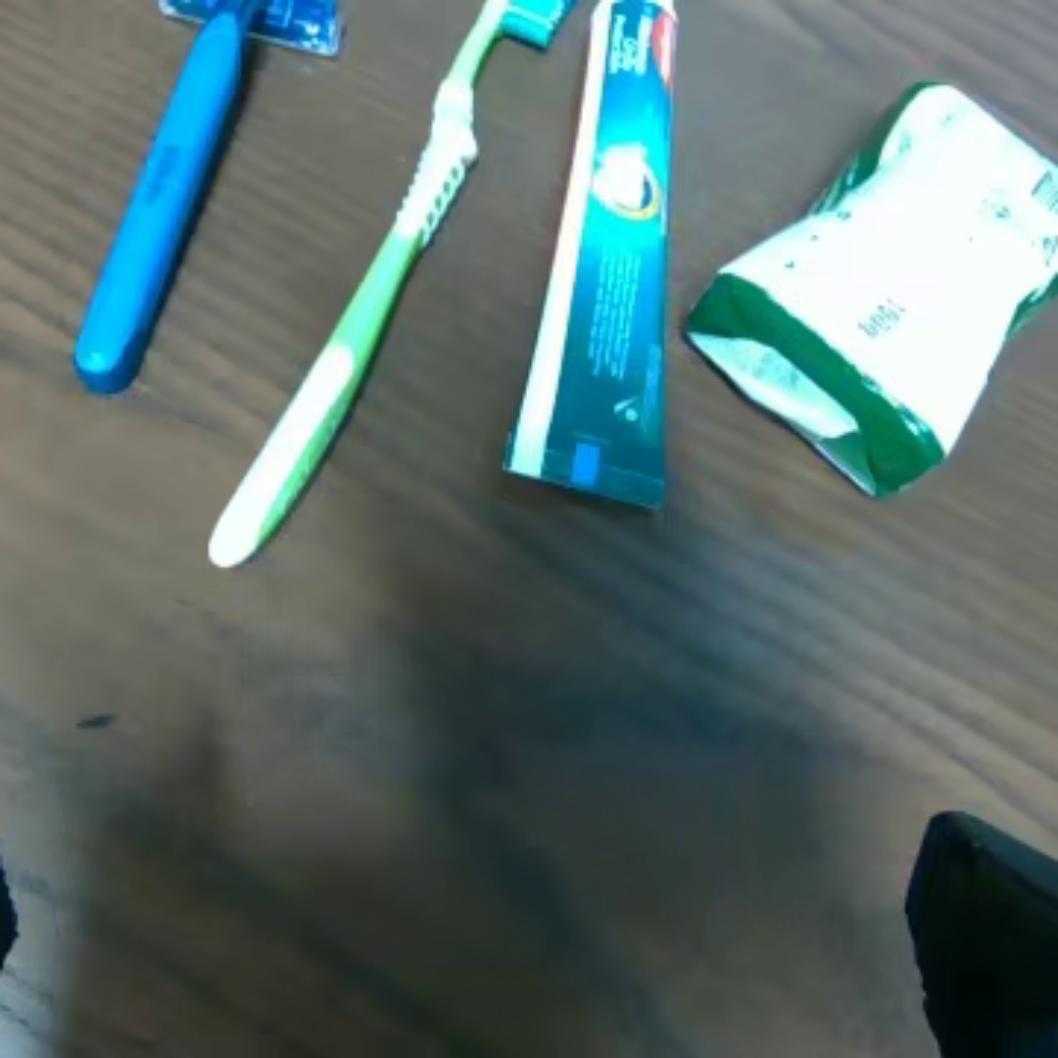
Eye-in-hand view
the green Dettol soap packet at <856, 318> broader than 10 centimetres
Format: JSON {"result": false}
distance camera the blue razor at <183, 163>
In cm, please. A rough figure will do. Format: JSON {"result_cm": 20}
